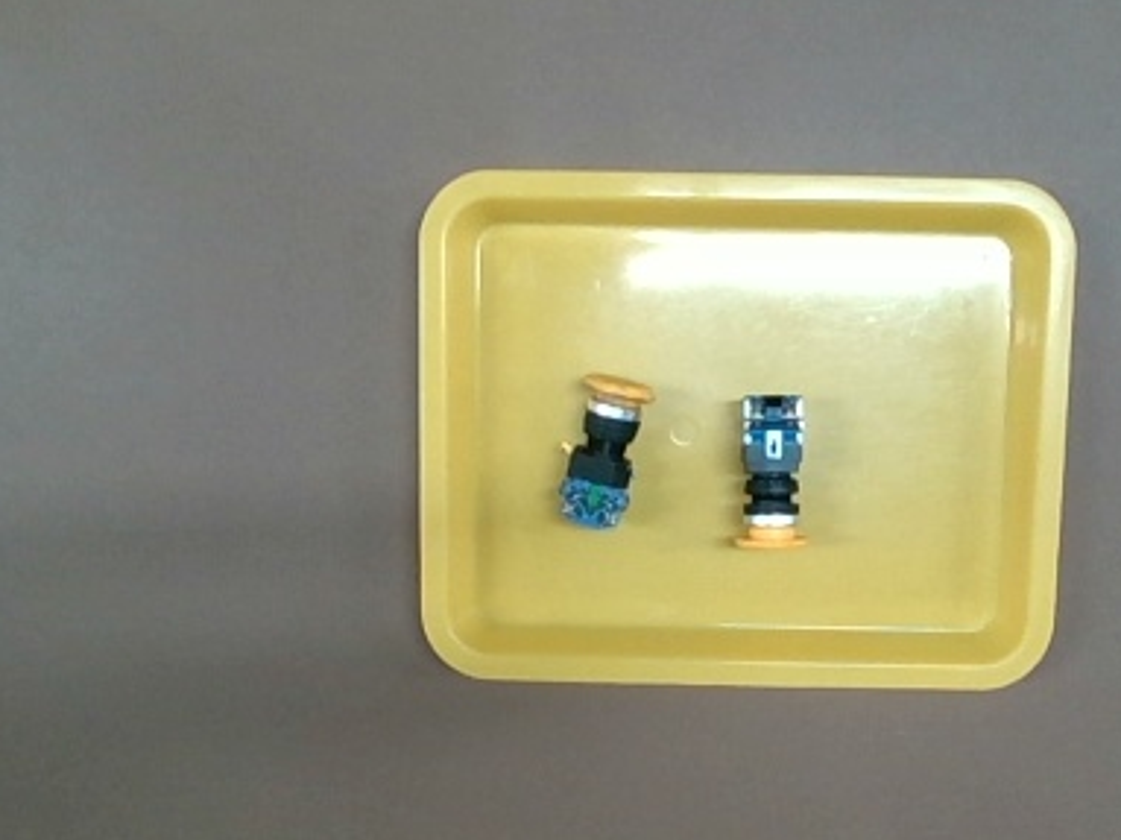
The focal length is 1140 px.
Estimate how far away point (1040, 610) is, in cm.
58.9
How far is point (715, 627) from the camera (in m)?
0.62
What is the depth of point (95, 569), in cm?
62.6
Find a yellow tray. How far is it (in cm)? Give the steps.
Position in the image: (902, 302)
Opposite edges: (422, 424), (1063, 436)
Size in pixels = sqrt((1063 - 422)^2 + (436 - 424)^2) = 641 px
Real size ≈ 33.1 cm
Distance from the camera = focal length * real size / size in pixels = 1140 * 33.1 / 641 = 58.9 cm
